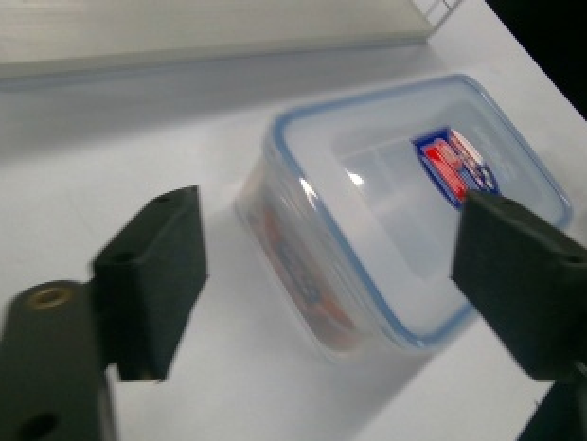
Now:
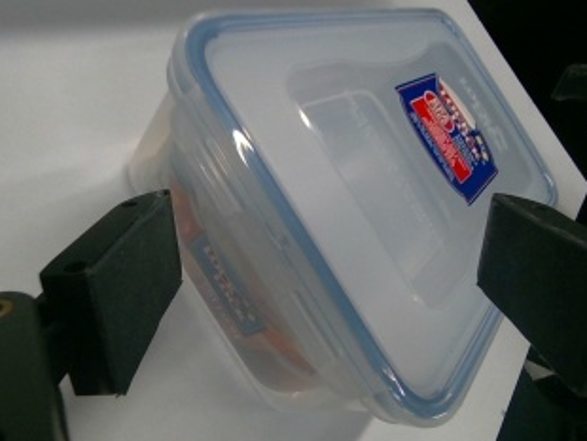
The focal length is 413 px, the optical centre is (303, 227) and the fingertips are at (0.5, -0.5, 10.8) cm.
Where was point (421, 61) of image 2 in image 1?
[437, 117]
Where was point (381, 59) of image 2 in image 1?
[402, 121]
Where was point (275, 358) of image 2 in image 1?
[328, 319]
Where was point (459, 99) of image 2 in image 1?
[469, 143]
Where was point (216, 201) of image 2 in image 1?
[291, 218]
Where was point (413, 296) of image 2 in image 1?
[415, 276]
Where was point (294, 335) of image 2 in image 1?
[336, 297]
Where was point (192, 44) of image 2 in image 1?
[274, 127]
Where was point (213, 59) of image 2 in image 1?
[287, 135]
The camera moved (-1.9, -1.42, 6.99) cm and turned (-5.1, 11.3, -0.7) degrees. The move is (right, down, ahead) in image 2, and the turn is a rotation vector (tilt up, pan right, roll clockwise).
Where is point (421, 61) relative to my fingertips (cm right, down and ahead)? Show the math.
In image 1: (437, 117)
Lens distortion: small
Without the rotation = (437, 117) rotated by (5.1, -11.3, 0.7) degrees = (355, 83)
Disparity in x = 355 − 421 = -66 px
Pixels from centre = 355 − 303 = 52 px
Depth = (focal length × move right − pixels from centre × move ahead) ÷ disparity = (413 × (-1.9) − 52 × 6.99) ÷ (-66) = (-784.7 − 363.48) ÷ (-66) = -1148.18 ÷ (-66) = 17.4 cm
Right of the camera = (x − centre x) × depth ÷ focal length = (421 − 303) × 17.4 ÷ 413 = 5.0 cm
Down from the camera = (y − centre y) × depth ÷ focal length = (61 − 227) × 17.4 ÷ 413 = -7.0 cm
From the fingertips = (right, down, depth) − fingertips = (5.0, -7.0, 17.4) − (0.5, -0.5, 10.8) = (4.5, -6.5, 6.6) cm
Between the fingers? no
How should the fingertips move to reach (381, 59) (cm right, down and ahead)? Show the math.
In image 1: (402, 121)
Lens distortion: small
Without the rotation = (402, 121) rotated by (5.1, -11.3, 0.7) degrees = (322, 85)
Disparity in x = 322 − 381 = -59 px
Pixels from centre = 322 − 303 = 19 px
Depth = (focal length × move right − pixels from centre × move ahead) ÷ disparity = (413 × (-1.9) − 19 × 6.99) ÷ (-59) = (-784.7 − 132.81) ÷ (-59) = -917.51 ÷ (-59) = 15.6 cm
Right of the camera = (x − centre x) × depth ÷ focal length = (381 − 303) × 15.6 ÷ 413 = 2.9 cm
Down from the camera = (y − centre y) × depth ÷ focal length = (59 − 227) × 15.6 ÷ 413 = -6.3 cm
From the fingertips = (right, down, depth) − fingertips = (2.9, -6.3, 15.6) − (0.5, -0.5, 10.8) = (2.4, -5.8, 4.8) cm
Between the fingers? no
